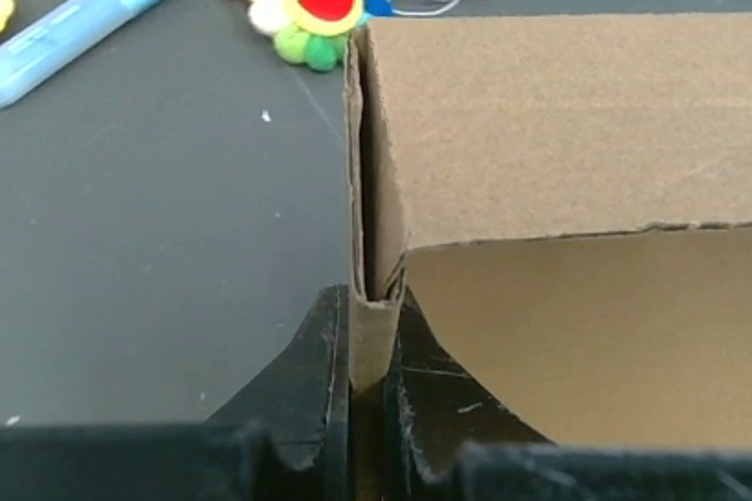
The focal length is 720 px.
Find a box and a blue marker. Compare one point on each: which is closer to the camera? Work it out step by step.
Box: pixel (663, 226), depth ≈ 9.6 cm
Blue marker: pixel (8, 72), depth ≈ 29.8 cm
Compare the depths: 9.6 < 29.8
Closer: box
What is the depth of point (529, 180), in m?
0.099
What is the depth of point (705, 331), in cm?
19.7
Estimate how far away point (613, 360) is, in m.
0.200
